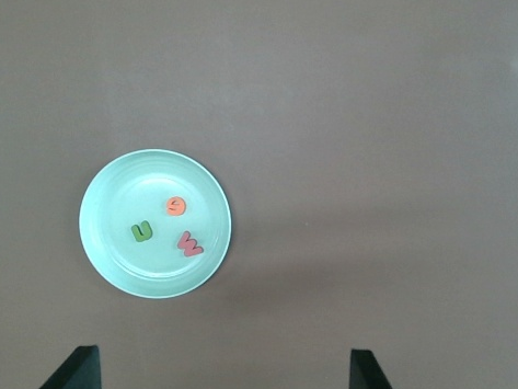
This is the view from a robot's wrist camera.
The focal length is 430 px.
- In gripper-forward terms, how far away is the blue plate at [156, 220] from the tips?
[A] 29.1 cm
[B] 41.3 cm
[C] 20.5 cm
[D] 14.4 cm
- B
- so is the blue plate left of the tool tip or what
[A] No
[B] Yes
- B
